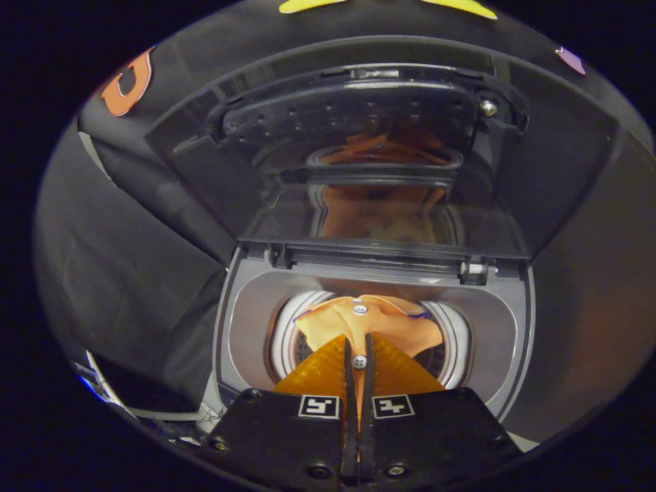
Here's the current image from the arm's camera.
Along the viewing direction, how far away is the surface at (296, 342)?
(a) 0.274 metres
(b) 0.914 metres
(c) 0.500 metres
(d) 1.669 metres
(a) 0.274 metres
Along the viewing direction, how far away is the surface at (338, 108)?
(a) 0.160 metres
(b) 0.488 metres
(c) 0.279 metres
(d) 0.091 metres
(d) 0.091 metres
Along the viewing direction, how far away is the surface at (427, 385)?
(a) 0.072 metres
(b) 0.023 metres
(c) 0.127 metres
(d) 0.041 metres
(a) 0.072 metres
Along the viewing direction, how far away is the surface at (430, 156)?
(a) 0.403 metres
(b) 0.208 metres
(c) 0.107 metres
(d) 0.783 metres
(c) 0.107 metres
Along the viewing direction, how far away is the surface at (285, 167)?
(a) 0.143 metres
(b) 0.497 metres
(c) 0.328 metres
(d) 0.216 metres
(a) 0.143 metres
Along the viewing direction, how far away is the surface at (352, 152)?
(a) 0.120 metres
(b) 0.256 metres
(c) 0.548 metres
(a) 0.120 metres
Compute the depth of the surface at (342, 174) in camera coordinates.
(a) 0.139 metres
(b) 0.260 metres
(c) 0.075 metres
(a) 0.139 metres
